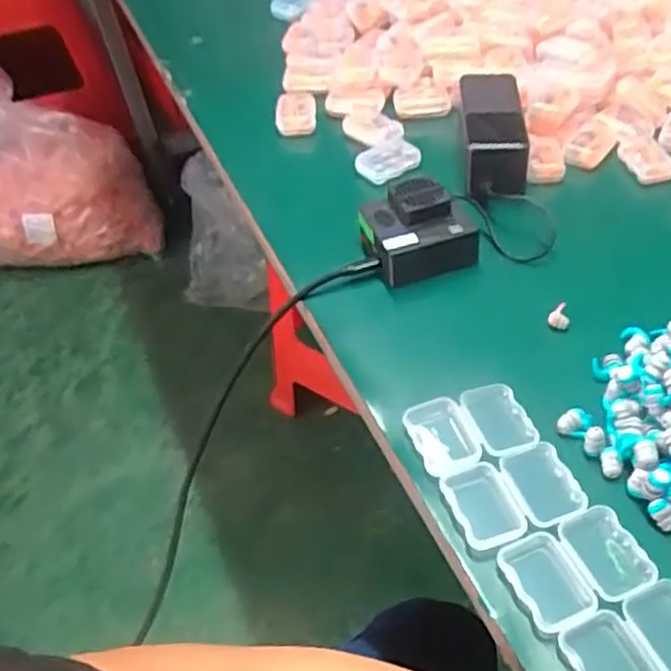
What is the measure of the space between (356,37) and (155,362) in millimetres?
1007

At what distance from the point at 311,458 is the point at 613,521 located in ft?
3.392

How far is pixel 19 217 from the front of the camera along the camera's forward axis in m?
1.849

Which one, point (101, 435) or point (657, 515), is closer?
point (657, 515)

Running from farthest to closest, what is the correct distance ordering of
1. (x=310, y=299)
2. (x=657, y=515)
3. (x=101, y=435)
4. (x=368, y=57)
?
(x=101, y=435) > (x=368, y=57) > (x=310, y=299) > (x=657, y=515)

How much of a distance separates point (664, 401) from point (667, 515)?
0.233 feet

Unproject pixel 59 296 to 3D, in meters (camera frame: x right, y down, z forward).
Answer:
(-0.660, -0.081, 1.904)

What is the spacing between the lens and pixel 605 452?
1.363 ft

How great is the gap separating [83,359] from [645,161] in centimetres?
140.9

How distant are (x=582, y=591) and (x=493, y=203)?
360 millimetres

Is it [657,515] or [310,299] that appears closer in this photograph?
[657,515]

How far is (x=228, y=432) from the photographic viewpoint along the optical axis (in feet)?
4.726

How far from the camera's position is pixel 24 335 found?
5.871 ft

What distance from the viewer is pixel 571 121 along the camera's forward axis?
26.65 inches

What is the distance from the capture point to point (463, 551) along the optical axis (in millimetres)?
390

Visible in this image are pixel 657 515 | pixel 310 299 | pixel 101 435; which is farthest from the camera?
pixel 101 435

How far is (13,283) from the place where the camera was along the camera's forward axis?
195.3 centimetres

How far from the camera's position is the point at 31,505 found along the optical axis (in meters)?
1.421

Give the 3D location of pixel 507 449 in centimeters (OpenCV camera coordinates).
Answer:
(10.7, 7.1, 42.9)

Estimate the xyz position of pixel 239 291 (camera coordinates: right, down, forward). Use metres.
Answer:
(-0.217, -0.094, 1.768)

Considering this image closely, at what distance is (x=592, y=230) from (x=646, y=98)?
178 mm

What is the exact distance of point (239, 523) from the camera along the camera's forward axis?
1293 millimetres
